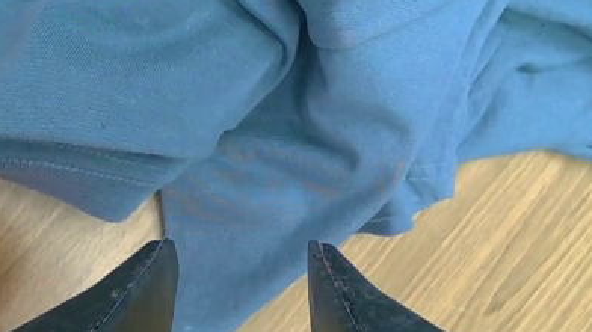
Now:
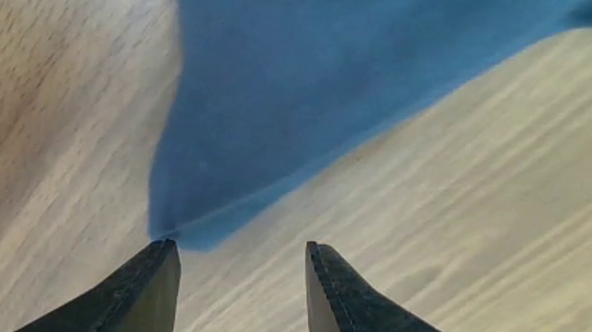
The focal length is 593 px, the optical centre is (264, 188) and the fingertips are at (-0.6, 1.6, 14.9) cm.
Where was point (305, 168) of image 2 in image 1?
[246, 312]
